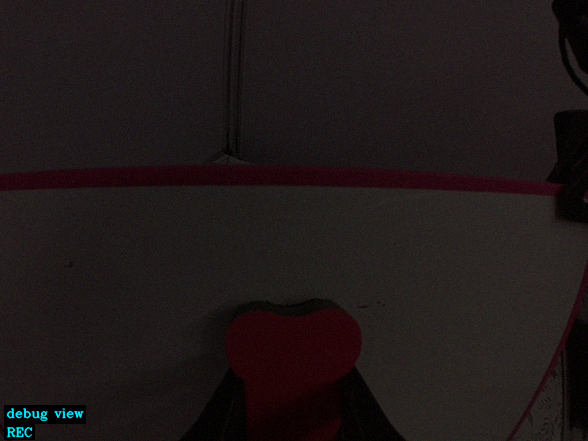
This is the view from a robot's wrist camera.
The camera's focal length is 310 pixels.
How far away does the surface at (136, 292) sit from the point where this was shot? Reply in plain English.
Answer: Depth: 3.6 in.
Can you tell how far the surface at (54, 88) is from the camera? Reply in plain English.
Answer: Approximately 11.7 in.
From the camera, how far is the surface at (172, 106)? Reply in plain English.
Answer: Its depth is about 19.7 in.
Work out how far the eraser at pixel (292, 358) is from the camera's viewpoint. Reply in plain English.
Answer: Depth: 3.1 in.
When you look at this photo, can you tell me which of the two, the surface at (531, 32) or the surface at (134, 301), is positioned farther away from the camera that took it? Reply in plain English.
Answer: The surface at (531, 32) sits farther back.
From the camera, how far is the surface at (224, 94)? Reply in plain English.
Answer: It's about 23.7 in away.
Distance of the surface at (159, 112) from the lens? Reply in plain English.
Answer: Roughly 18.9 in.
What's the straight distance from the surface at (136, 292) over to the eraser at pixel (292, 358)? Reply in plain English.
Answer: Approximately 2.1 in.
